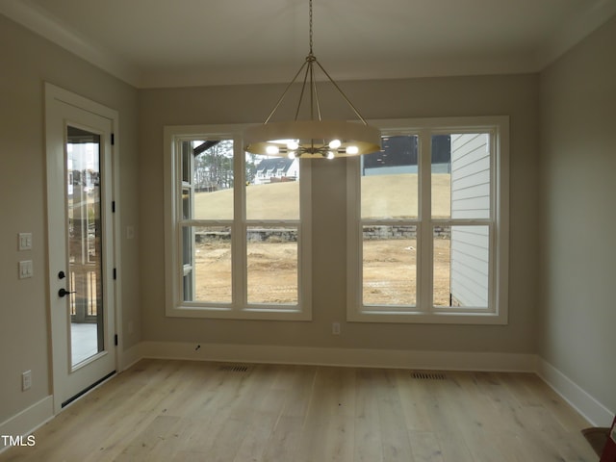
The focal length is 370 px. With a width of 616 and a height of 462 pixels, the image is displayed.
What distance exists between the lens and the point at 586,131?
2723 millimetres

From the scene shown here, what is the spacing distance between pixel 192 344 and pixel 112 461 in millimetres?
1617

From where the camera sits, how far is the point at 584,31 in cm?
270

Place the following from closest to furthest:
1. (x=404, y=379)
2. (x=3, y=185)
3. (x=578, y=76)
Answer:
(x=3, y=185) < (x=578, y=76) < (x=404, y=379)

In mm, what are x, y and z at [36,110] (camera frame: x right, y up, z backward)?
(-1898, 843, -2607)

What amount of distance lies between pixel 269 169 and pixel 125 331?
2134 millimetres

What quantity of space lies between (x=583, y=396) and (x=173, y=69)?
14.7 feet

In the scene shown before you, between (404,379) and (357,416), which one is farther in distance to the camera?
(404,379)

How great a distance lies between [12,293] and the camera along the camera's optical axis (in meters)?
2.44

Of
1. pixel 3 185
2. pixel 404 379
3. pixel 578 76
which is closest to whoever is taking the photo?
pixel 3 185

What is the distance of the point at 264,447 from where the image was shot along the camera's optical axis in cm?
238

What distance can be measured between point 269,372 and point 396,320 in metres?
1.30

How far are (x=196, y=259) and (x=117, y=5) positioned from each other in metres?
2.33

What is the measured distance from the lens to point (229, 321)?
381 centimetres

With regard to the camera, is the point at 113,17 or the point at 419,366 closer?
the point at 113,17

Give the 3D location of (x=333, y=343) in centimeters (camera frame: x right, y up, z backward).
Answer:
(25, -111, -369)

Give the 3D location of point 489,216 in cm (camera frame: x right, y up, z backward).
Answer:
(173, 14, -355)

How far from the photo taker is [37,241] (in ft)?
8.59

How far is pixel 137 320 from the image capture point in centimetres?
383

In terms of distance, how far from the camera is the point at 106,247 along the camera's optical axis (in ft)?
11.1

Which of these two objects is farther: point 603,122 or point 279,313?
point 279,313

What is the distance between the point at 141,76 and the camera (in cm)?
376

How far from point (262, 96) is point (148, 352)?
2870 millimetres
